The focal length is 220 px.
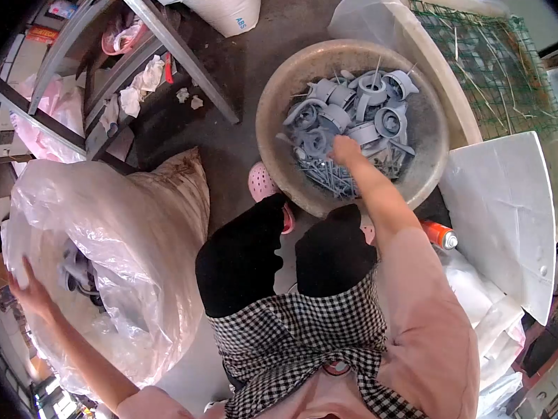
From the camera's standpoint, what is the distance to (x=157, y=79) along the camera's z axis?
43.9 centimetres

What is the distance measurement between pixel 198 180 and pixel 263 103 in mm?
390

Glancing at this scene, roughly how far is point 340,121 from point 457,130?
353mm

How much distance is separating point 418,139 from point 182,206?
802 mm

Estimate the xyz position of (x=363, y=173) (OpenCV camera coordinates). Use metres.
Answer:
(0.164, -0.072, 0.398)

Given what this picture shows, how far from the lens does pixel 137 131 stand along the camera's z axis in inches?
32.87

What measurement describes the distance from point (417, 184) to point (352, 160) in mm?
269

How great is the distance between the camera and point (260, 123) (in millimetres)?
569

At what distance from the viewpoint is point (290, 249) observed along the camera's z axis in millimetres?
635

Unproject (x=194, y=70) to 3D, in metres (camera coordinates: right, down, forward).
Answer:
(-0.244, -0.389, 0.480)

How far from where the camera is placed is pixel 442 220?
2.132 feet

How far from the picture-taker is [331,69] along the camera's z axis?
0.596 m

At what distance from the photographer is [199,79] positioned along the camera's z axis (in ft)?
1.677

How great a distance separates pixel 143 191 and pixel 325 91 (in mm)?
615

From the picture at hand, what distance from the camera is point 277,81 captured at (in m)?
0.553

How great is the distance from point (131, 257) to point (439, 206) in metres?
0.953

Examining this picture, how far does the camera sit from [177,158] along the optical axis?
79.7 centimetres

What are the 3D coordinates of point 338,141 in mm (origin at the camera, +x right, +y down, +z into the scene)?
(146, -169, 502)
